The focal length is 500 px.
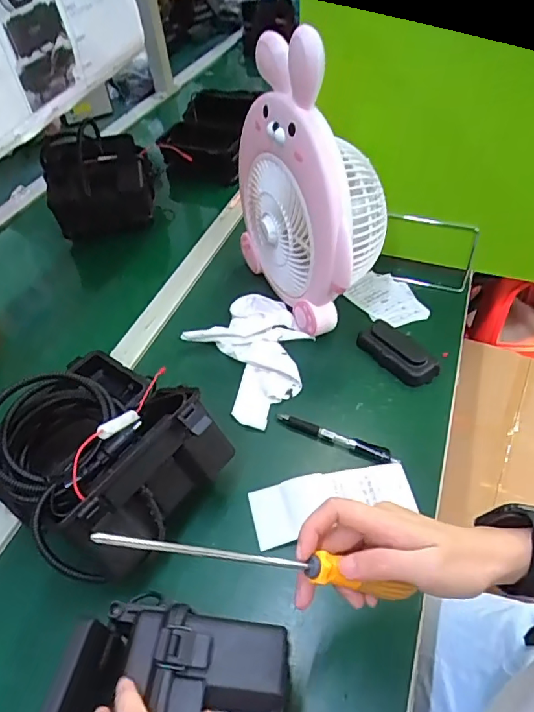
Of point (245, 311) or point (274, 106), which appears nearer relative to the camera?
point (274, 106)

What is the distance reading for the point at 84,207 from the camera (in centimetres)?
84.5

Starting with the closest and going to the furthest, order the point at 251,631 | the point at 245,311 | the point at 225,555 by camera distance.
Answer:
the point at 225,555 < the point at 251,631 < the point at 245,311

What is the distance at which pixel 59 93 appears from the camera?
522mm

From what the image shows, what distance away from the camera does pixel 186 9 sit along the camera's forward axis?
1.968m

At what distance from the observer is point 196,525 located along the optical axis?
1.690ft

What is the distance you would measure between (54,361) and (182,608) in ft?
2.509

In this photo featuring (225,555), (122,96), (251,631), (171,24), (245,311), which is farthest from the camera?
(171,24)

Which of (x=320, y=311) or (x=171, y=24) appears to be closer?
(x=320, y=311)

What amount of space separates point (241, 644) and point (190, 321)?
415 millimetres

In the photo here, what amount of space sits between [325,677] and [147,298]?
30.10 inches

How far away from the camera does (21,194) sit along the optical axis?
1.022m

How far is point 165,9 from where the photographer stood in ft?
6.952

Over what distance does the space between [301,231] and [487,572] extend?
411 millimetres

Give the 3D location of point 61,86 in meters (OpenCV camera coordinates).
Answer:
(-0.213, -0.279, 0.522)

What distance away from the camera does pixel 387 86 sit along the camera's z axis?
0.433 meters

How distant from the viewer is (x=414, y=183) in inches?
29.30

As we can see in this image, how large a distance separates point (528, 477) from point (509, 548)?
74.1 cm

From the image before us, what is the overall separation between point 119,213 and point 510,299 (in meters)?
0.970

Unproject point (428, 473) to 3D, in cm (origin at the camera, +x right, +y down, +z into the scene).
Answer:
(17.2, 12.4, 53.5)

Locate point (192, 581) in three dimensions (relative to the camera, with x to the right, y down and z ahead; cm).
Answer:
(-6.8, 20.6, 46.0)

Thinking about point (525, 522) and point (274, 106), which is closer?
point (525, 522)

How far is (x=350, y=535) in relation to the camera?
13.88 inches
